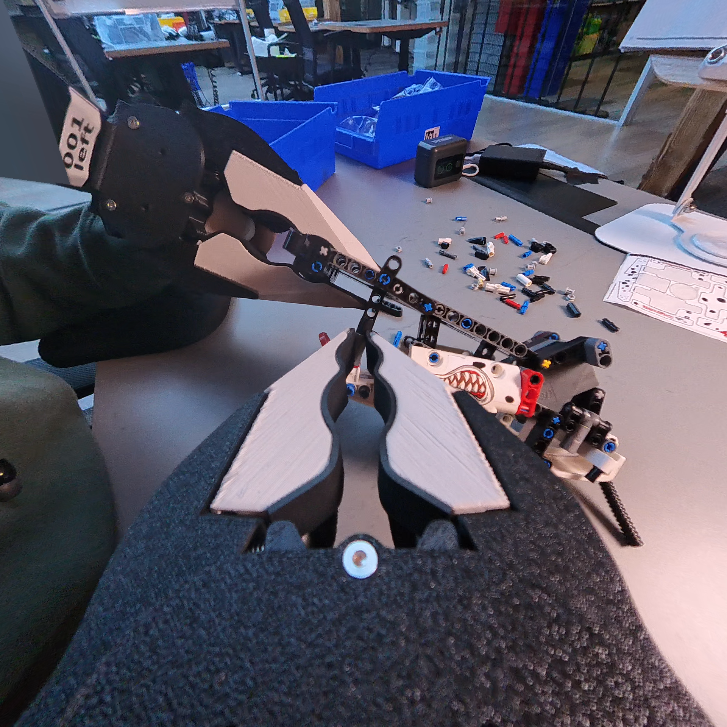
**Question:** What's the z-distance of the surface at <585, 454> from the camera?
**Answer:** Approximately 16.5 cm.

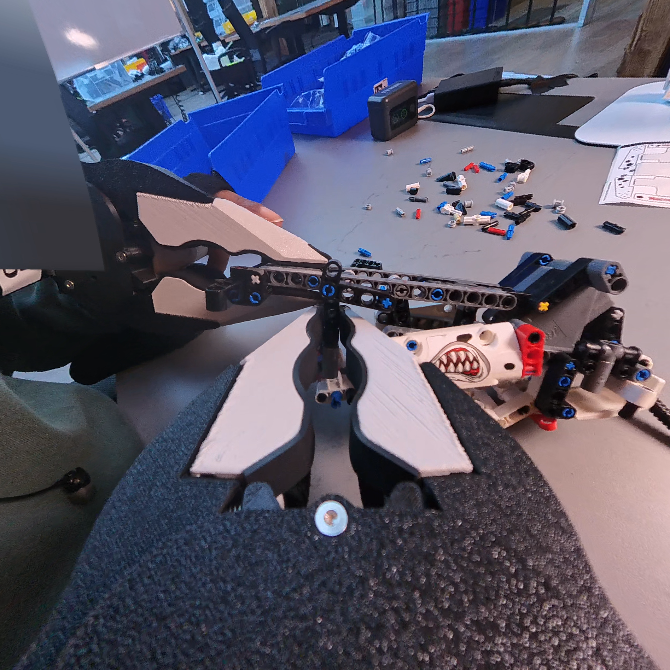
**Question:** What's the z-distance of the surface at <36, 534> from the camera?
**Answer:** Approximately 14.7 cm.

